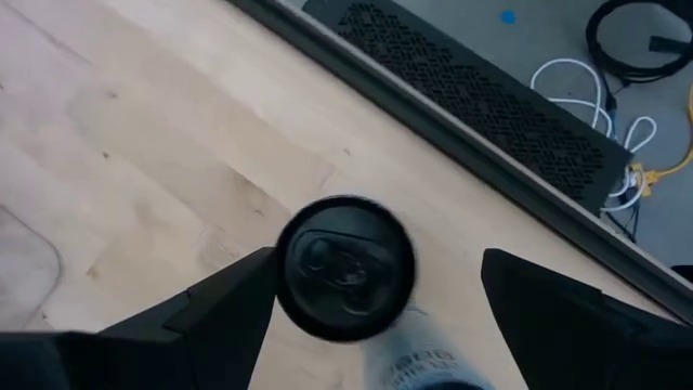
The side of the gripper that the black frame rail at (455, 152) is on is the right.
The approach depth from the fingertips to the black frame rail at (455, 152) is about 174 millimetres.
